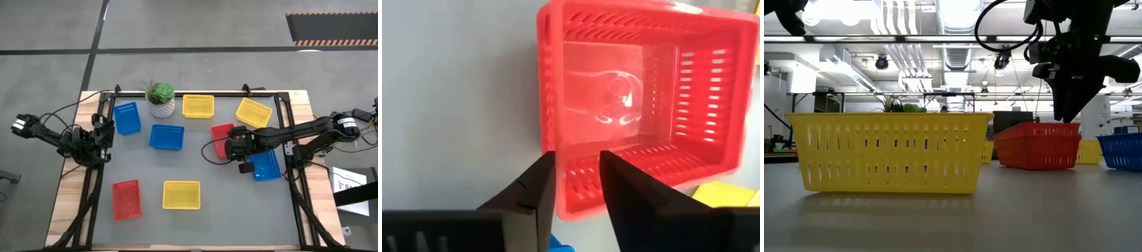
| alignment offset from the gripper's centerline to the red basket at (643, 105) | 0.062 m to the right, then 0.001 m up |
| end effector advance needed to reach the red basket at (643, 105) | 0.100 m |
